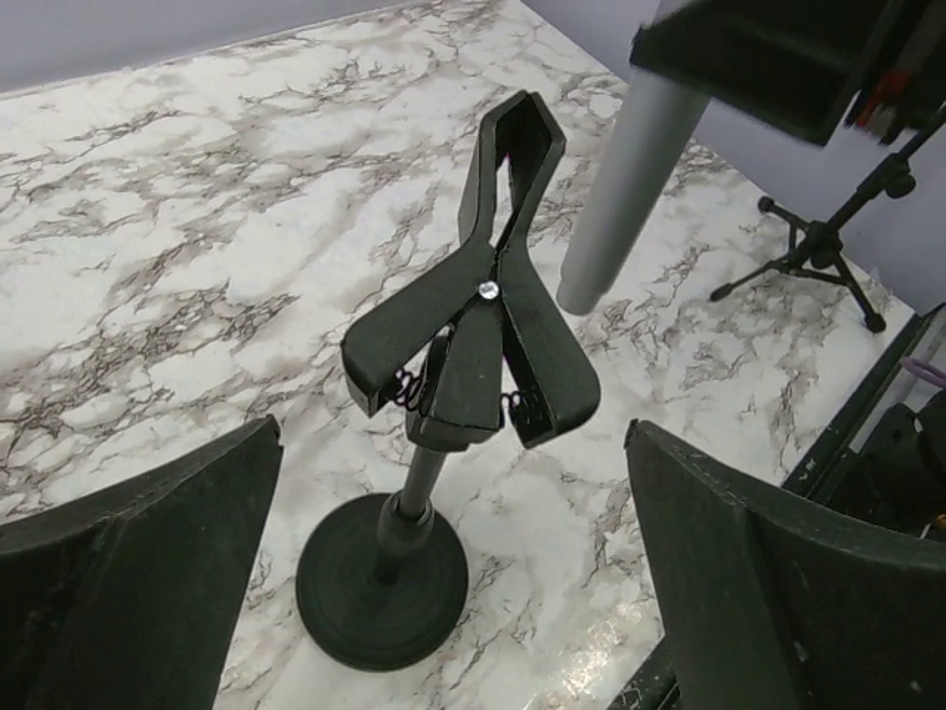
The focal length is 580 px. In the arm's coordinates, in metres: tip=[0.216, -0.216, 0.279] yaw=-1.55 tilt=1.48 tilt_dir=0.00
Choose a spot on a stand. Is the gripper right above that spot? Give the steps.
Stand: pixel (382, 580)
Spot straight below the gripper: (452, 435)
Error right in the picture ~ 0.000 m
Error up in the picture ~ 0.021 m (measured parallel to the ground, though from here the point appears below the landing spot)
Picture right, in the arm's axes = (cos(yaw), sin(yaw)) = (cos(-1.55), sin(-1.55)) = (0.021, -1.000)
Picture up, in the arm's axes = (-sin(yaw), cos(yaw)) = (1.000, 0.021)
Move = error right * picture right + error up * picture up = 0.000 * (0.021, -1.000) + 0.021 * (1.000, 0.021) = (0.021, 0.000) m
Target = tip + move = (0.216, -0.216) + (0.021, 0.000) = (0.237, -0.216) m
Length of the move = sqrt(0.021**2 + 0.000**2) = 0.021 m
Lined up (within 0.02 m)? 0.021 >= 0.02, so no
